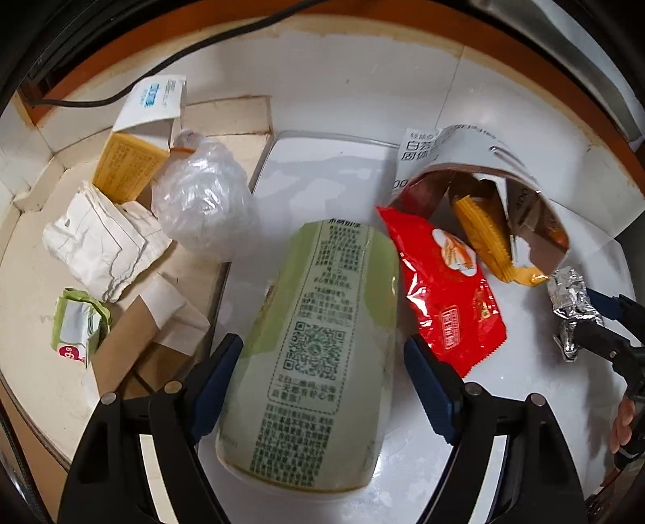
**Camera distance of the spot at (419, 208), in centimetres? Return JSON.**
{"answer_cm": 13.0}

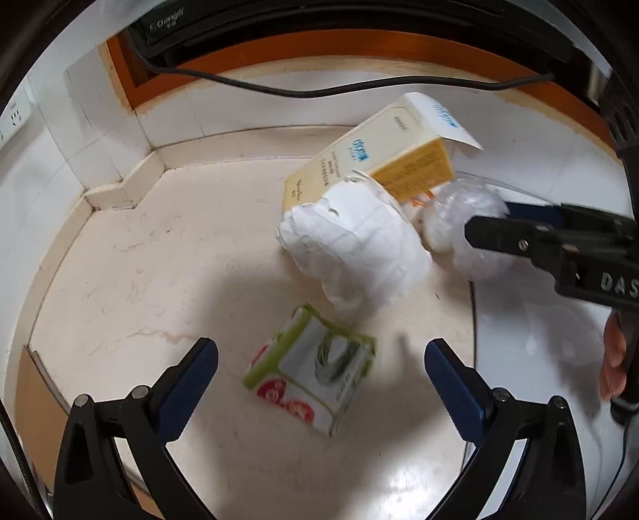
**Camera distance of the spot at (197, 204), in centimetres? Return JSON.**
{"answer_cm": 24.2}

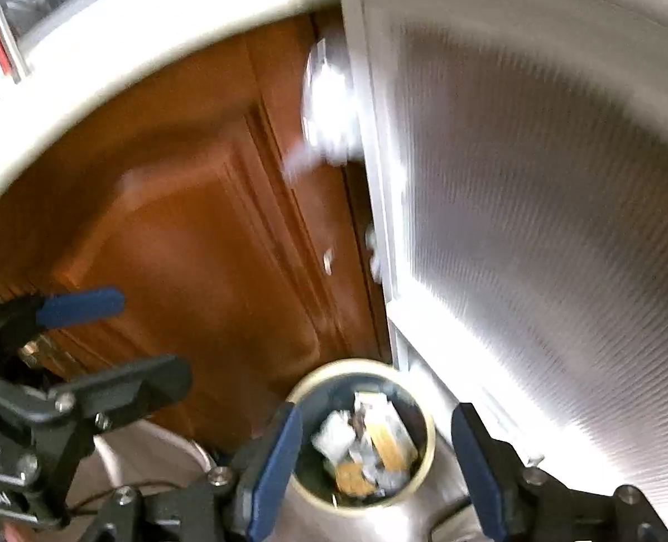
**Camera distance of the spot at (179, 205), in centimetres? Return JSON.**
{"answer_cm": 25.8}

